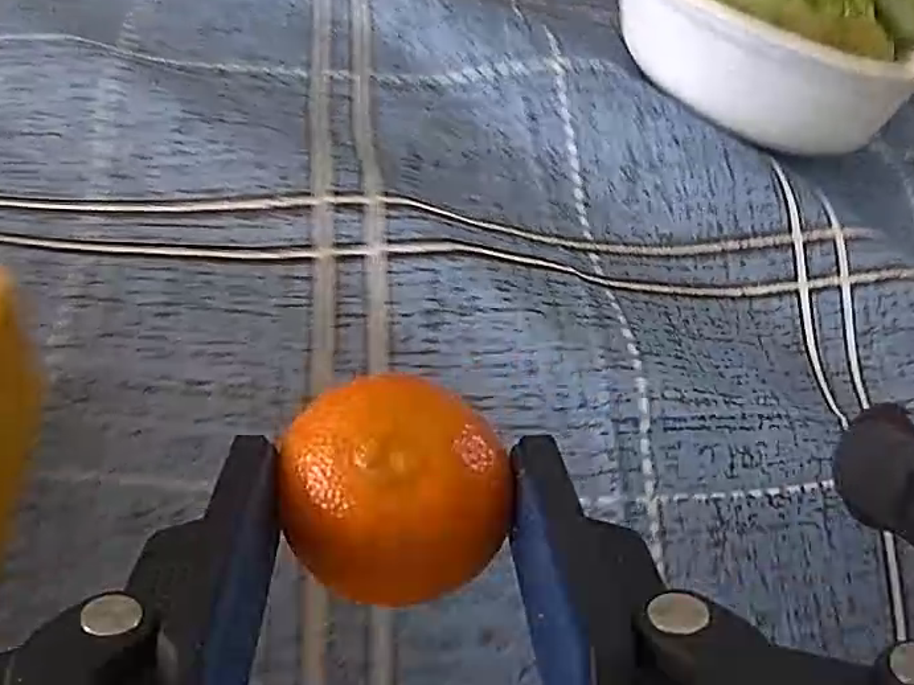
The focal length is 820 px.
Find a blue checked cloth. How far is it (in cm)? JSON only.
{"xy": [240, 45], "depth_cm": 28.3}
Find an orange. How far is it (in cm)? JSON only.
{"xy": [394, 480], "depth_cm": 10.6}
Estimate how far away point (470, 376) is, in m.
0.21
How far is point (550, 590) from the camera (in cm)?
8.5
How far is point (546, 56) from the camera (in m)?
0.27
